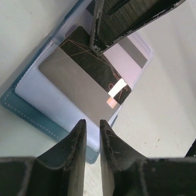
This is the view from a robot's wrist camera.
Question: Distance of pixel (x=46, y=123) from the lens? Answer in a sentence.
Answer: The camera is 15.7 cm from pixel (x=46, y=123).

Question: Which has more distance from the camera: pixel (x=156, y=67) or pixel (x=41, y=42)? Tell me briefly.
Answer: Pixel (x=156, y=67), by depth.

Question: Camera-to-pixel (x=100, y=179) range? Tell me briefly.
Answer: Maybe 18.9 cm.

Question: Estimate the camera's range to pixel (x=68, y=57). Tell me briefly.
Answer: Approximately 16.8 cm.

Question: Which has the lower depth value, pixel (x=16, y=70) or pixel (x=90, y=70)? Answer in a sentence.
Answer: Pixel (x=16, y=70) is nearer.

Question: In three-dimensional space, how far apart are pixel (x=90, y=70) and pixel (x=156, y=67)? Tell me briefly.
Answer: Roughly 11.8 cm in a straight line.

